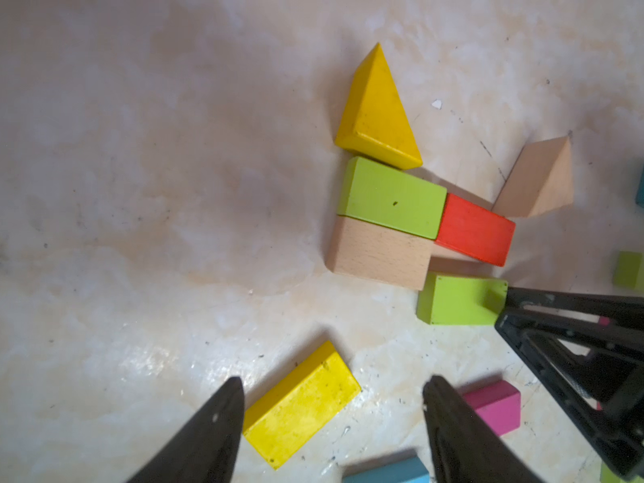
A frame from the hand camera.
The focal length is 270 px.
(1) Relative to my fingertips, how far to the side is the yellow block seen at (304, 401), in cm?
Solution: Left by 1.6 cm.
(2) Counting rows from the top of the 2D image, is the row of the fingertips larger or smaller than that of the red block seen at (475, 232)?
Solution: Larger.
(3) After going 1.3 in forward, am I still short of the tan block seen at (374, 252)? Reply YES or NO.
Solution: YES.
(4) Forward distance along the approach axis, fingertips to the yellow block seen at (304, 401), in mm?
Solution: 31 mm.
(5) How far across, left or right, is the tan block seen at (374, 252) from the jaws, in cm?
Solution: Right by 2.2 cm.
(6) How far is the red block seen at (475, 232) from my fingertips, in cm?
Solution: 12.9 cm.
